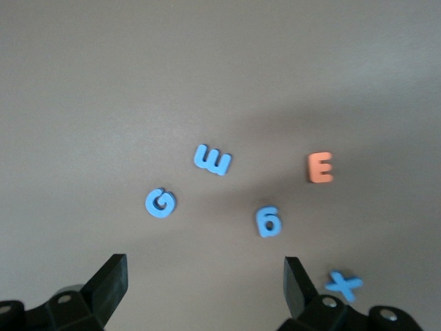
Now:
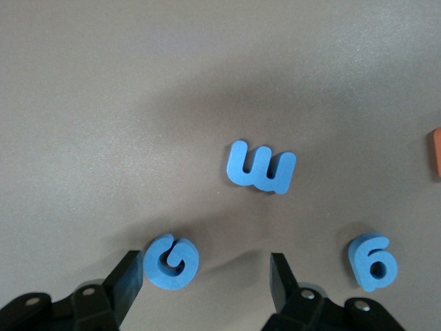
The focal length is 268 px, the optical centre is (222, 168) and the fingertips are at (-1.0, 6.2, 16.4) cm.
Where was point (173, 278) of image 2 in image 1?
[159, 211]
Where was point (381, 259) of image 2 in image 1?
[272, 220]
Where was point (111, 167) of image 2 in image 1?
[137, 148]
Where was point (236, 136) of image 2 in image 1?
[202, 142]
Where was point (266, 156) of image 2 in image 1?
[215, 155]
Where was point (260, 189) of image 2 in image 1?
[210, 171]
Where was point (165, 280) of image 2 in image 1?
[155, 211]
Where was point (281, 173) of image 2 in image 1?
[222, 164]
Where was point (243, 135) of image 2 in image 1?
[205, 142]
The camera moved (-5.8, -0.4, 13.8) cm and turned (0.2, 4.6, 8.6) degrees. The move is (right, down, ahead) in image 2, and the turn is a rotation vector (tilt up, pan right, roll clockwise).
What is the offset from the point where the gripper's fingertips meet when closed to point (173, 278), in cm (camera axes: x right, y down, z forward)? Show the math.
In image 1: (159, 211)
Lens distortion: small
Corrected for the turn = (159, 211) rotated by (-0.2, -4.6, -8.6) degrees = (143, 224)
Parallax in y = 224 - 278 = -54 px
Pixels from centre = 224 - 168 = 56 px
Depth = (focal length * move down - pixels from centre * move ahead) / parallax = (268 * (-0.4) - 56 * 13.8) / (-54) = (-107.2 - 772.8) / (-54) = -880 / (-54) = 16.3 cm
Right of the camera = (x - centre x) * depth / focal length = (173 - 222) * 16.3 / 268 = -3.0 cm
Down from the camera = (y - centre y) * depth / focal length = (278 - 168) * 16.3 / 268 = 6.7 cm
Offset = (right, down, depth) - fingertips = (-3.0, 6.7, 16.3) - (-1.0, 6.2, 16.4) = (-2.0, 0.5, -0.1) cm
Between the fingers? maybe
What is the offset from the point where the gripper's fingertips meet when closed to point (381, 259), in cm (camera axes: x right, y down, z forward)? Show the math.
In image 1: (272, 220)
Lens distortion: small
Corrected for the turn = (272, 220) rotated by (-0.2, -4.6, -8.6) degrees = (257, 214)
Parallax in x = 257 - 381 = -124 px
Pixels from centre = 257 - 222 = 35 px
Depth = (focal length * move right - pixels from centre * move ahead) / parallax = (268 * (-5.8) - 35 * 13.8) / (-124) = (-1554.4 - 483) / (-124) = -2037.4 / (-124) = 16.4 cm
Right of the camera = (x - centre x) * depth / focal length = (381 - 222) * 16.4 / 268 = 9.7 cm
Down from the camera = (y - centre y) * depth / focal length = (259 - 168) * 16.4 / 268 = 5.6 cm
Offset = (right, down, depth) - fingertips = (9.7, 5.6, 16.4) - (-1.0, 6.2, 16.4) = (10.7, -0.6, 0.0) cm
Between the fingers? no
